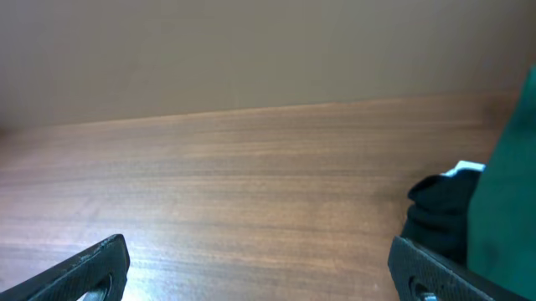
Prompt: Which side should the dark green garment near column 501, row 217 be moved toward, right or left in this photo, to come in line with the gripper?
Response: left

Prompt: Should the gripper move right or left so that it ends up closer to the black garment near column 440, row 195?
Response: right

Prompt: Does a 20 centimeters forward stroke of the gripper leave the fingertips short of the dark green garment near column 501, row 217? (yes/no)
Response: no

